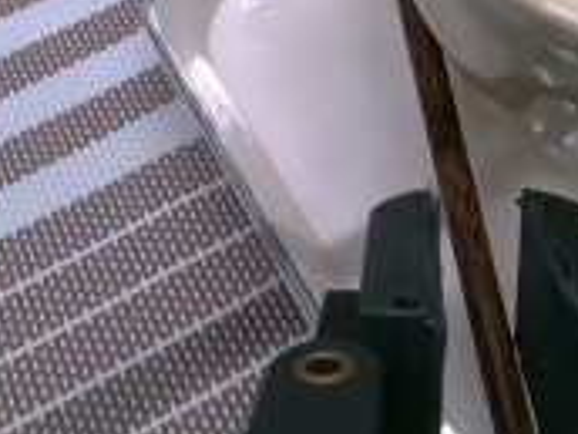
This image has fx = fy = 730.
Operator: Need depth of the white square plate seen at x=273, y=62 from the camera. Give it in meters. Digits only.
Robot: 0.162
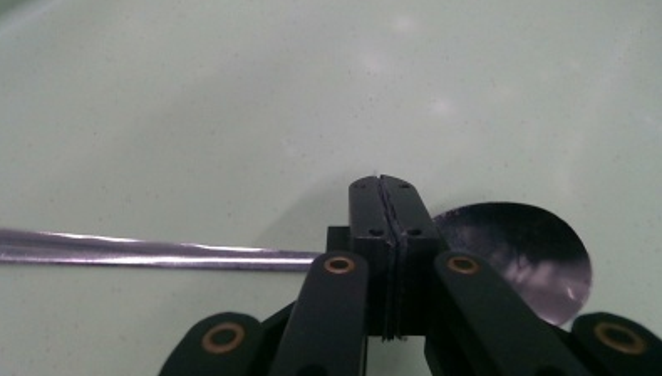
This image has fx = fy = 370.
Operator: Need depth of the surface at x=34, y=351 from the camera. Give it in meters. Digits only.
Robot: 0.099
